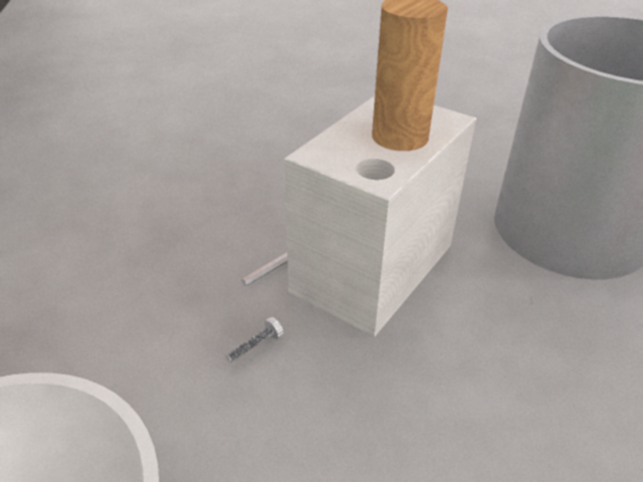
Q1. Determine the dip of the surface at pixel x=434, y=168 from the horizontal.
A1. 90 deg

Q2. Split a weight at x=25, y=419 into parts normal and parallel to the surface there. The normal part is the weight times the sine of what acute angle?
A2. 31 deg

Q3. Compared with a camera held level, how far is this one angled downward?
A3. 40 deg

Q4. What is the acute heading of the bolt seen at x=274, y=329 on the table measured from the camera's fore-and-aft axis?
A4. 46 deg

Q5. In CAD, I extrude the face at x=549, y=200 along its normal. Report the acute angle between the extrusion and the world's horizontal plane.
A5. 0 deg

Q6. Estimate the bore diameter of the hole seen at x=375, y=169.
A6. 15 millimetres

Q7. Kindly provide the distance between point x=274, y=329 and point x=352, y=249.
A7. 50 millimetres

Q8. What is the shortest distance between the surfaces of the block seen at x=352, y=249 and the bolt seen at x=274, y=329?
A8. 23 millimetres

